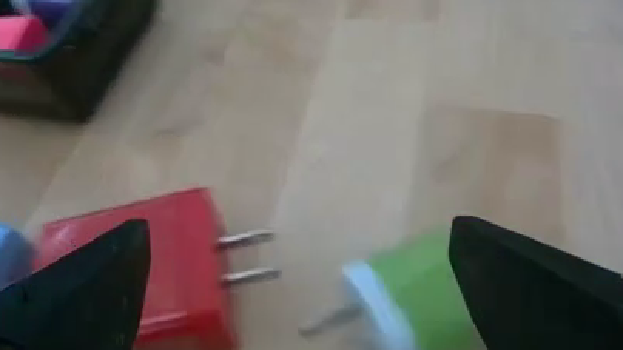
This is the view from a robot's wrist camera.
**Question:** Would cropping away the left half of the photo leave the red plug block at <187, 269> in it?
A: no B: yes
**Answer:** A

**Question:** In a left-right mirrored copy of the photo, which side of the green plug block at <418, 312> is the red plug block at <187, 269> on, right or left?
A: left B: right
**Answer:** B

